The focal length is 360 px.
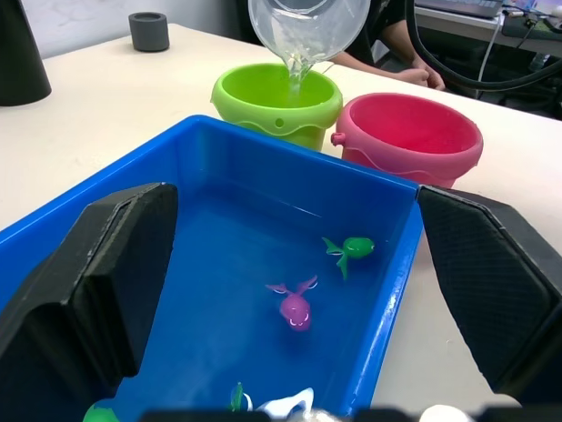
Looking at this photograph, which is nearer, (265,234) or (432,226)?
(432,226)

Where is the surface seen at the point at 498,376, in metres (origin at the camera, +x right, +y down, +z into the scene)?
(0.042, 0.032, 0.068)

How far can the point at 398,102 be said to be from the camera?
35.4cm

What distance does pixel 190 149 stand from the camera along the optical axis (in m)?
0.307

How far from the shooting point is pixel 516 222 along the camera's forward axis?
70 millimetres

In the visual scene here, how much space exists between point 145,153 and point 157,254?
7.91 inches

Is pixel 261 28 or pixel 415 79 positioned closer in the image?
pixel 261 28

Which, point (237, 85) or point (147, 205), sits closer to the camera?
point (147, 205)

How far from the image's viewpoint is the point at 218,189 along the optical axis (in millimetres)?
333

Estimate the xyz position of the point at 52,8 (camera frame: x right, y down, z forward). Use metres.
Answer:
(-0.412, -0.364, 0.629)

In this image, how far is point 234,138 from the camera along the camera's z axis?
0.301m

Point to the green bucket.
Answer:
(276, 102)

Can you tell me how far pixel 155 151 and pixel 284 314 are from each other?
154 mm

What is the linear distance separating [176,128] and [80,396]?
255 mm

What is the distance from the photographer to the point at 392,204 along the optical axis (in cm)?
26.2

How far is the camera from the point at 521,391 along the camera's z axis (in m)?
0.065

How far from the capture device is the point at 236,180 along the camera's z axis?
0.319 m

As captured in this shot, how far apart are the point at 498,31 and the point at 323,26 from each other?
0.927 metres
